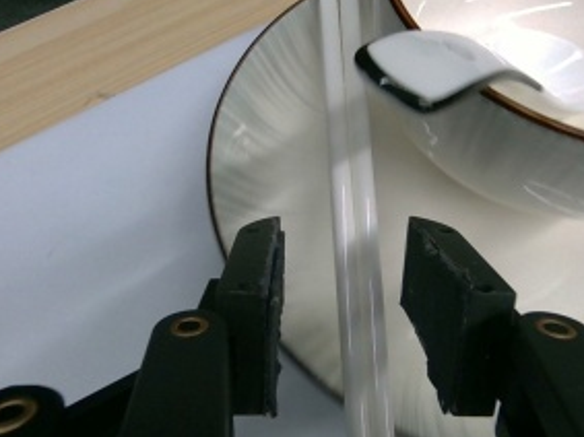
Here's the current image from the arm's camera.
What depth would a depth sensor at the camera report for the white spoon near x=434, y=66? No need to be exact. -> 74 mm.
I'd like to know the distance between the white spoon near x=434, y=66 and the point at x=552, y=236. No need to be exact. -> 103 mm.
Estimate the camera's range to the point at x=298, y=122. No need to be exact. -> 167 mm.
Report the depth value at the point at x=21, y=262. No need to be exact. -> 160 mm.
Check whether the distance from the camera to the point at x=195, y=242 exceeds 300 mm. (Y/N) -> N.
